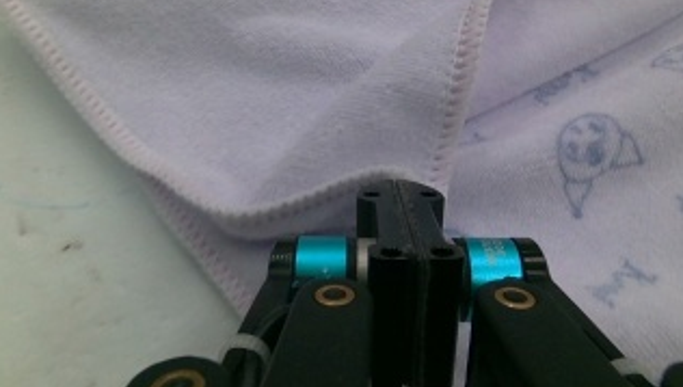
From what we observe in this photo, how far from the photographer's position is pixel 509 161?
0.123 m

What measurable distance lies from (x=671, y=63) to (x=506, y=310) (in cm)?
13.5

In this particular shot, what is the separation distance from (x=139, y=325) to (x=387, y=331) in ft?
0.220

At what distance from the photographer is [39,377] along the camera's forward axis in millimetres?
108

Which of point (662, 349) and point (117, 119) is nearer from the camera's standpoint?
point (662, 349)

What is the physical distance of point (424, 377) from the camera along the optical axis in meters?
0.081

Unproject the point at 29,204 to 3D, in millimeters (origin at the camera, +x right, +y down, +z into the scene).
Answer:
(-84, 3, 127)

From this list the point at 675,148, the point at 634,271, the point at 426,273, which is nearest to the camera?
the point at 426,273

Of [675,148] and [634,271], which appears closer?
[634,271]

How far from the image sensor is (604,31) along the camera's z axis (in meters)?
0.160

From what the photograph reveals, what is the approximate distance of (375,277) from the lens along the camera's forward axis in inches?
3.07

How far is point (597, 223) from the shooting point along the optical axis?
0.390 ft

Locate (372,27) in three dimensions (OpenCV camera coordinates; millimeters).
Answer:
(10, -54, 153)

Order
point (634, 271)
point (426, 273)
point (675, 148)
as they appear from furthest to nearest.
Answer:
point (675, 148) → point (634, 271) → point (426, 273)

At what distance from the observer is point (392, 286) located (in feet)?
0.256

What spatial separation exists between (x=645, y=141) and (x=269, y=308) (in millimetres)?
118

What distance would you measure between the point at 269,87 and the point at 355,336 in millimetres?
90

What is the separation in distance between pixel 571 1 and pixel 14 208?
18.6cm

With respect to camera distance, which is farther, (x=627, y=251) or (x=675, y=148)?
(x=675, y=148)

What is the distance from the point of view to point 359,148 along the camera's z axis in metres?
0.114

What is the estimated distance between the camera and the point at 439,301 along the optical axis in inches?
3.07

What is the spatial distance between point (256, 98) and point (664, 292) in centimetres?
11.3

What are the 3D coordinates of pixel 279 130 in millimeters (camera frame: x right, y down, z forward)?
(-16, -17, 126)
